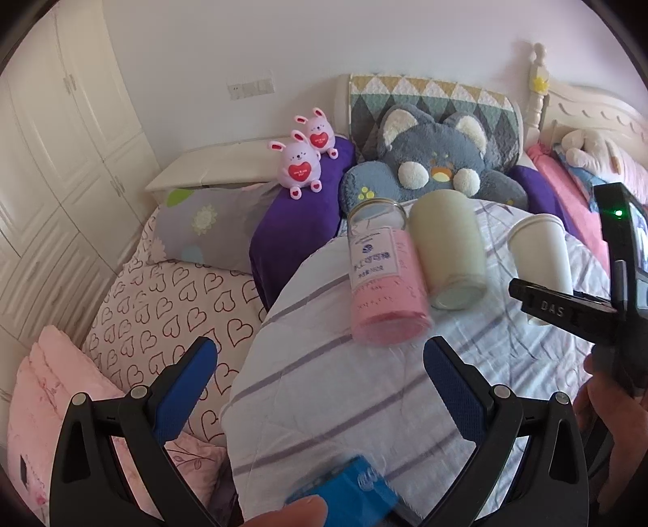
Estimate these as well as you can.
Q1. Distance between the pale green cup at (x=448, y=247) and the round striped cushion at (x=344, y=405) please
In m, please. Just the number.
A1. 0.162

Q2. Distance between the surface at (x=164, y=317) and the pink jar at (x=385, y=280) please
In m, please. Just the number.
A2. 0.886

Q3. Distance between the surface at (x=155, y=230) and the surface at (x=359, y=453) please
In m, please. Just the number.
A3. 1.168

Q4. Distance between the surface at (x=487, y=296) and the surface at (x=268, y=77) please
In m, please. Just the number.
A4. 1.219

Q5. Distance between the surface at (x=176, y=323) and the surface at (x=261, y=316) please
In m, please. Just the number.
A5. 0.331

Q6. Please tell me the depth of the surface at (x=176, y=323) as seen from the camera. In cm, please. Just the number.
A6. 76.6

